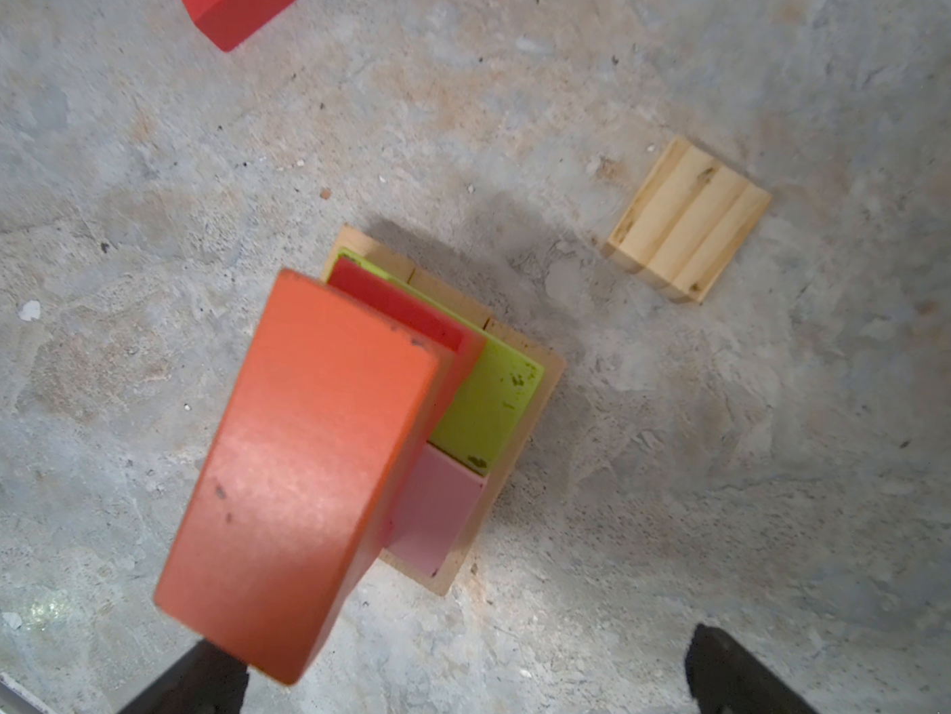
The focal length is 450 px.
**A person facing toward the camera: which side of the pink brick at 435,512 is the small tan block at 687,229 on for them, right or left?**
left

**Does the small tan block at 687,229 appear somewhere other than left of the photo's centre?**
yes

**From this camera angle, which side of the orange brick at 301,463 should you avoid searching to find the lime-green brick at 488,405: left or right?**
left

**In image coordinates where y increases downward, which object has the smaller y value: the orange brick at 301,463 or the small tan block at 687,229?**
the small tan block

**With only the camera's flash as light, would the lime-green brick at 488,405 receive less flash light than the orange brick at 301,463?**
yes

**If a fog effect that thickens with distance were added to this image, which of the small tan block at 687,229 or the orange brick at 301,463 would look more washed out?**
the small tan block

